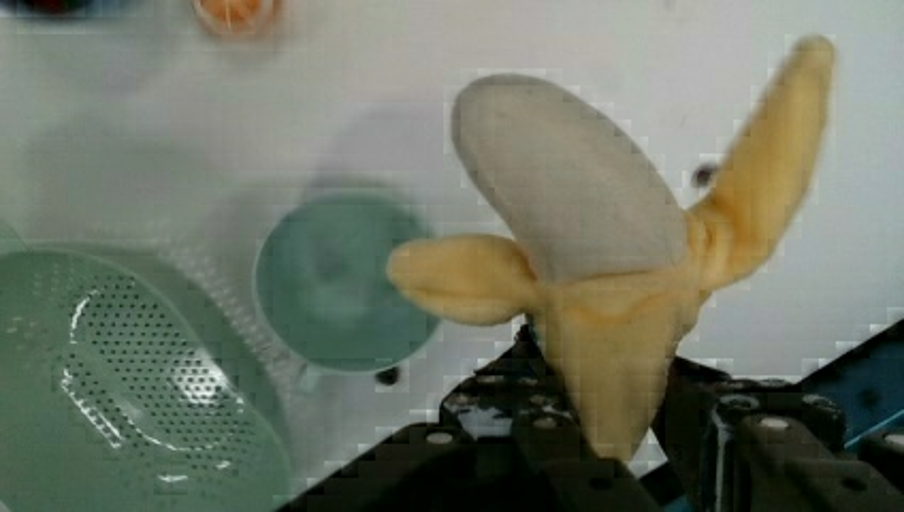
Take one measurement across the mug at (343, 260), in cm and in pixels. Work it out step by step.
True size ~ 11.8 cm
Opposite edges: (337, 195), (353, 370)
Apparent size = sqrt((353 - 337)**2 + (370 - 195)**2) = 176 px
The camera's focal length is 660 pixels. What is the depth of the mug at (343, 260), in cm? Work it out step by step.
Depth = focal length * true size / apparent size = 660 * 11.8 / 176 = 44.3 cm
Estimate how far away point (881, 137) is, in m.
0.468
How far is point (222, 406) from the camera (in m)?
0.423
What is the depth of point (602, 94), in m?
0.456
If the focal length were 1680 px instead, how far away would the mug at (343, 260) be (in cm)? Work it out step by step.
Depth = focal length * true size / apparent size = 1680 * 11.8 / 176 = 112.6 cm
